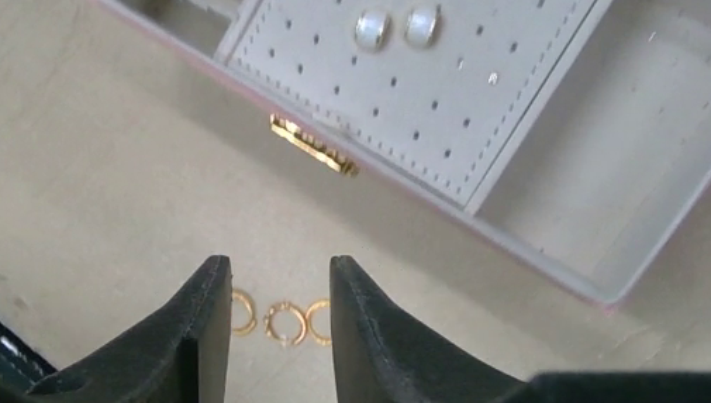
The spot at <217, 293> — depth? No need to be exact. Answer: Approximately 0.11 meters.
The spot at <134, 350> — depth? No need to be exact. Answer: Approximately 0.08 meters.
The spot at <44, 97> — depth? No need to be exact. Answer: Approximately 0.33 meters.
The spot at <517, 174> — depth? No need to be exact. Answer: Approximately 0.24 meters.
